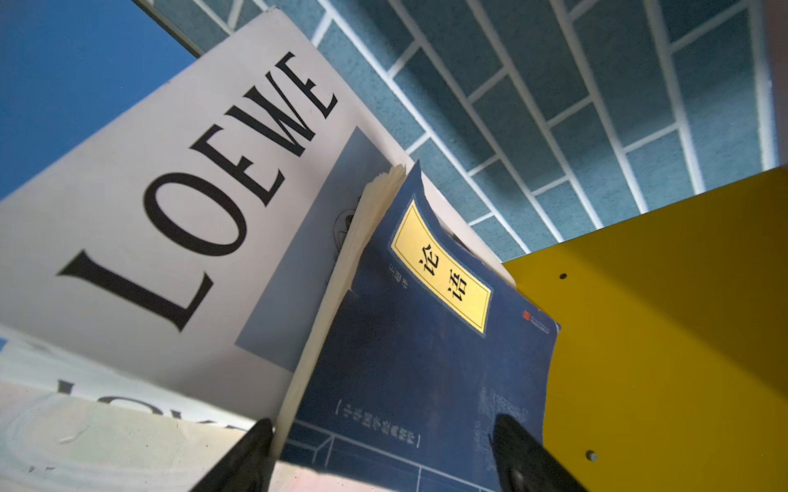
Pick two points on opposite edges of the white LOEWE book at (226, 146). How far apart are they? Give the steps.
Physical span: about 17.1 cm
Opposite edges: (107, 364), (293, 24)
Apparent span = sqrt((293 - 107)^2 + (364 - 24)^2) = 388 px
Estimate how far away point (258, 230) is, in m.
0.114
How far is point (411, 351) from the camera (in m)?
0.137
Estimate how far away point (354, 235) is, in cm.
13.3
